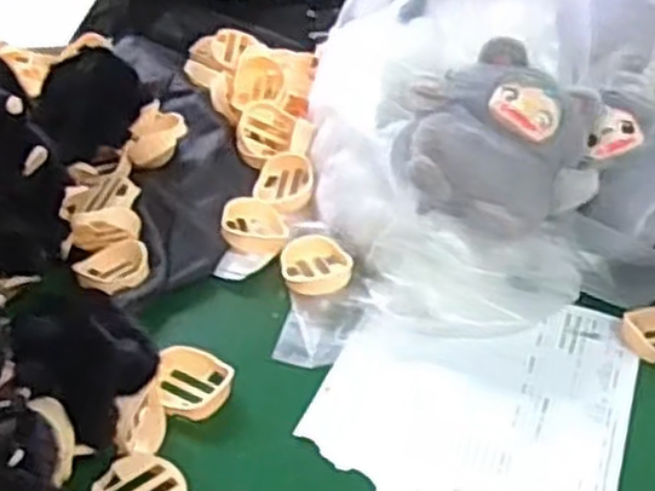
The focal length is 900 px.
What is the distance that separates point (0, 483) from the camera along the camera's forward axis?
473 mm

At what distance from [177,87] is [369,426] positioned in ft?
1.375

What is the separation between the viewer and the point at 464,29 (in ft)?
2.788

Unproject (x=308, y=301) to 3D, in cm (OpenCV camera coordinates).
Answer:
(-1.6, 4.5, 71.4)

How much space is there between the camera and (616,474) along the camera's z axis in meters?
0.604

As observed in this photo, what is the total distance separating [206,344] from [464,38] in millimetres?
390

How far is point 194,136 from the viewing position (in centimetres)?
84.3

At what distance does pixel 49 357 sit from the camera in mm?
550

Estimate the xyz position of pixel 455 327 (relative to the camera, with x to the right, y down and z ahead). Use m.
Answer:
(0.098, 0.063, 0.688)

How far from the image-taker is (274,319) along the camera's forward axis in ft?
2.315

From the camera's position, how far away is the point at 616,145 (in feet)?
2.610

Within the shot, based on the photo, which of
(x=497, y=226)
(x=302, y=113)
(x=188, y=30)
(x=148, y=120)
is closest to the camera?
(x=497, y=226)

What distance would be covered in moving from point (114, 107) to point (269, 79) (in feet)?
0.552

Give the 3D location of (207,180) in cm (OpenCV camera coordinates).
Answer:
(-10.6, -5.7, 79.2)

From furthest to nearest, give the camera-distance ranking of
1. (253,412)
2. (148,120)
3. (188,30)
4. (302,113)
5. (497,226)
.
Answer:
(188,30)
(302,113)
(148,120)
(497,226)
(253,412)

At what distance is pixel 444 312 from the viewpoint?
689 millimetres

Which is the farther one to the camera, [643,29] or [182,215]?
[643,29]

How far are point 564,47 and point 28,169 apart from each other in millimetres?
507

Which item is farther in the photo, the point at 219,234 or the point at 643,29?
the point at 643,29

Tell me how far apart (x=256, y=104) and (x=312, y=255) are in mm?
198

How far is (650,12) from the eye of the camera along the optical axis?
2.790 ft

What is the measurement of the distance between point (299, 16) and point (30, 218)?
0.498m

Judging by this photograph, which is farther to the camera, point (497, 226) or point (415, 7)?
point (415, 7)
